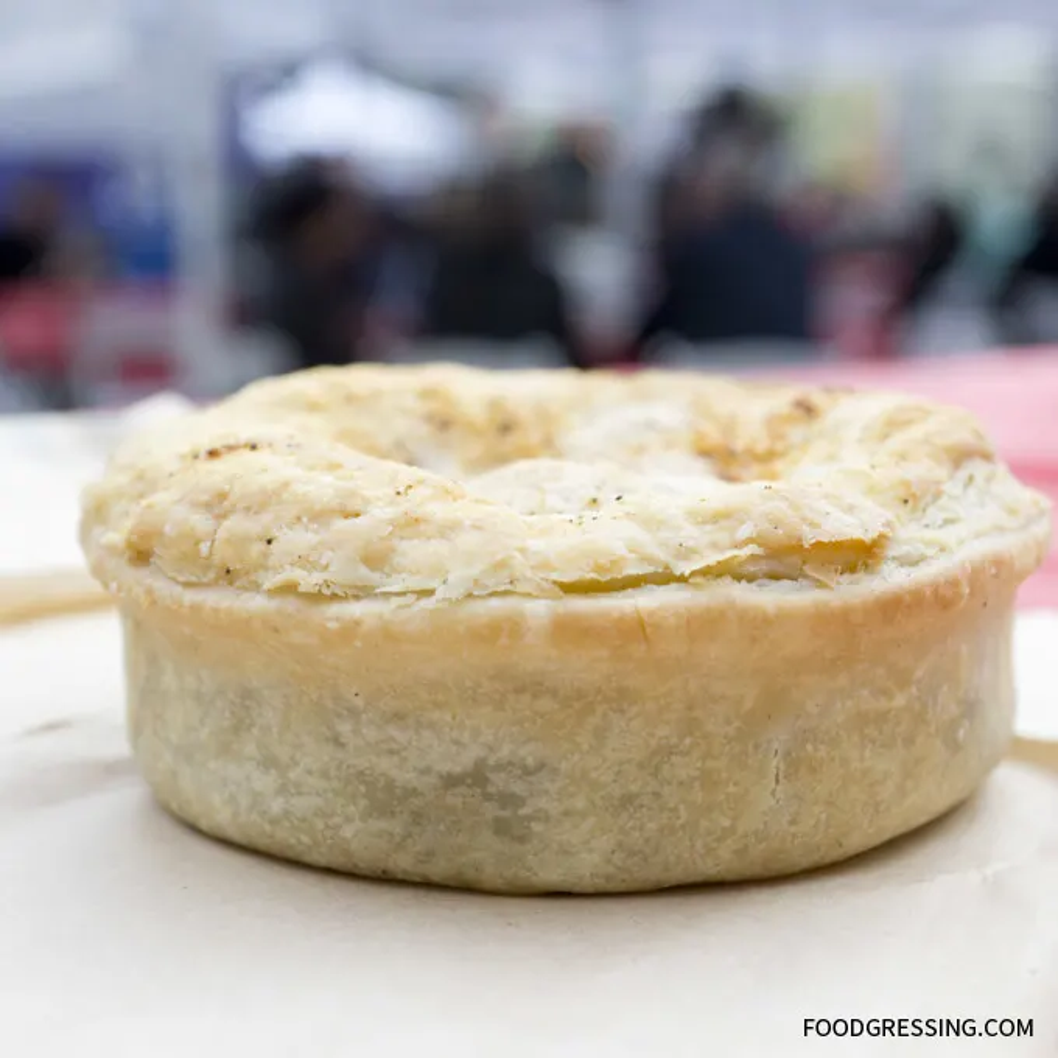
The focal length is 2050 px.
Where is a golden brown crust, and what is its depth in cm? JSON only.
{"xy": [543, 483], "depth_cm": 25.4}
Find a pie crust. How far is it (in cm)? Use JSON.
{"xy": [565, 621], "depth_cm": 22.0}
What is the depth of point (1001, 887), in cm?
23.5
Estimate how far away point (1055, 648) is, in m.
0.324
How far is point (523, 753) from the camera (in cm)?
22.9
